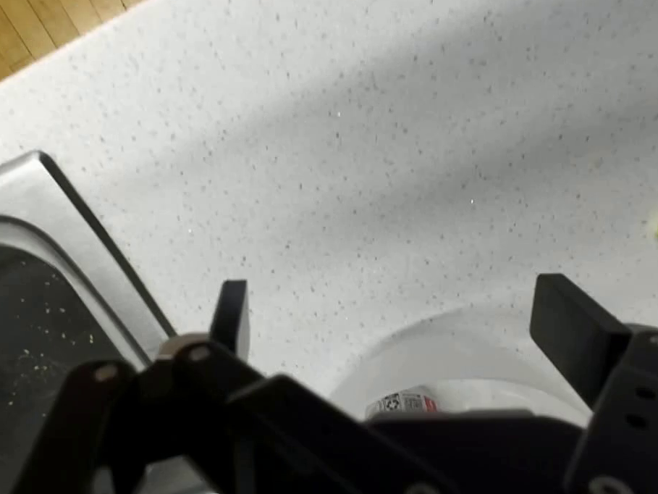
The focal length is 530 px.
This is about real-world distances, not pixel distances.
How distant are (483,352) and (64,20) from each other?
3.667 feet

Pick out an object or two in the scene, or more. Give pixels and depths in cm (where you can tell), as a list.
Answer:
- bowl (439,353): 37.6 cm
- can (402,401)

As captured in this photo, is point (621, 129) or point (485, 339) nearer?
point (621, 129)

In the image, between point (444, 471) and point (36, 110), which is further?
point (36, 110)

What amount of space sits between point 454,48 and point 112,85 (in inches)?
7.95

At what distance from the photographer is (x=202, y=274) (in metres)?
0.365

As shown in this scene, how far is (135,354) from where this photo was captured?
38.5cm

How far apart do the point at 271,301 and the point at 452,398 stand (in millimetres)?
165

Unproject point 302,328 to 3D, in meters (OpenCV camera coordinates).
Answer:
(-0.020, 0.059, 0.386)

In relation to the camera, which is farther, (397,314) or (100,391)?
(397,314)

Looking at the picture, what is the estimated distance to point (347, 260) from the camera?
36.4 centimetres

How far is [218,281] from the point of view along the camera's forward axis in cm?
36.7

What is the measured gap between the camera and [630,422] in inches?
3.56

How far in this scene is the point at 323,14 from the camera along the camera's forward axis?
30.0 cm

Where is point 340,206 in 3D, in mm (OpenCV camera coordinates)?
(7, -26, 347)

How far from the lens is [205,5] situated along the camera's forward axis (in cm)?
29.5

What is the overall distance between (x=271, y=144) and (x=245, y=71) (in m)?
0.046

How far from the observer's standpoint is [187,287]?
0.368 m
